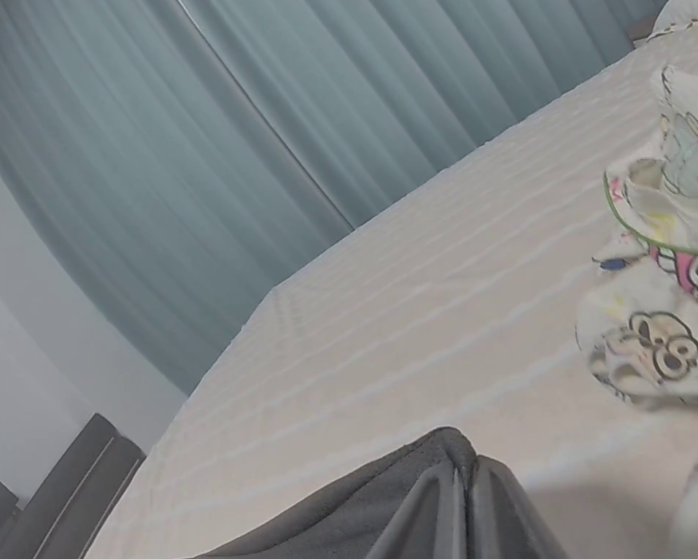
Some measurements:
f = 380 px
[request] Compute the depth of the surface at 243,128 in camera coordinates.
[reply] Its depth is about 154.5 centimeters.
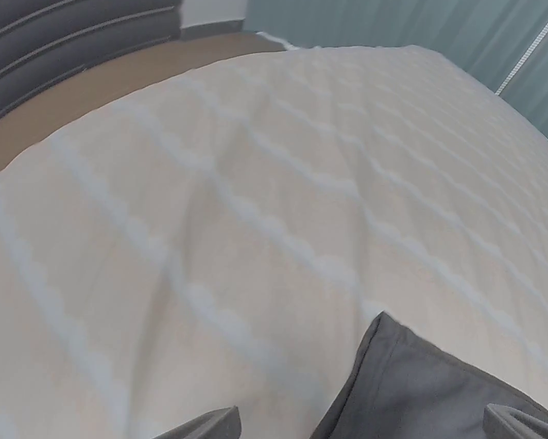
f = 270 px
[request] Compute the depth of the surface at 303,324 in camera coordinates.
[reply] Its depth is about 16.2 centimeters.
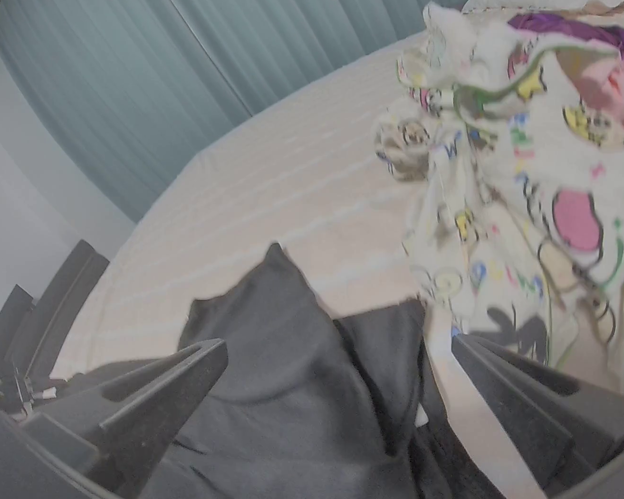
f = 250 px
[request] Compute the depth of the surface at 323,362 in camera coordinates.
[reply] Its depth is about 15.1 centimeters.
